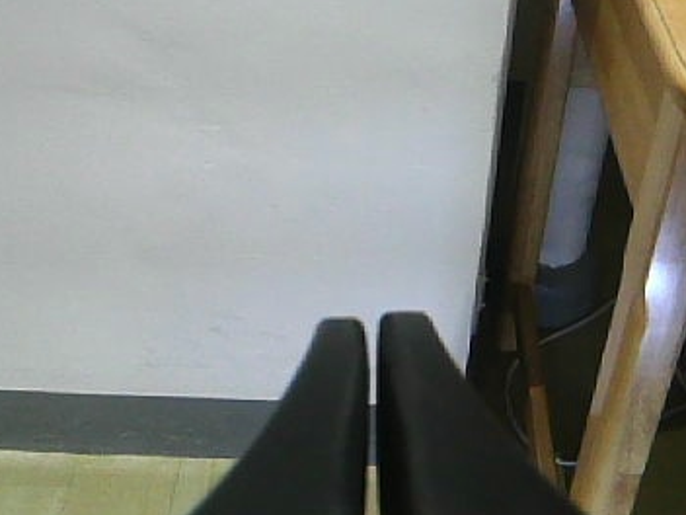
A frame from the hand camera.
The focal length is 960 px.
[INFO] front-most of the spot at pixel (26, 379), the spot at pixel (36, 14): The spot at pixel (36, 14)
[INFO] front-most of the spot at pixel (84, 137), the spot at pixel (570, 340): The spot at pixel (84, 137)
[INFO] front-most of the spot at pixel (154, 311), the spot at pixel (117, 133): The spot at pixel (117, 133)
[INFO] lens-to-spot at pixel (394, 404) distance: 98 millimeters
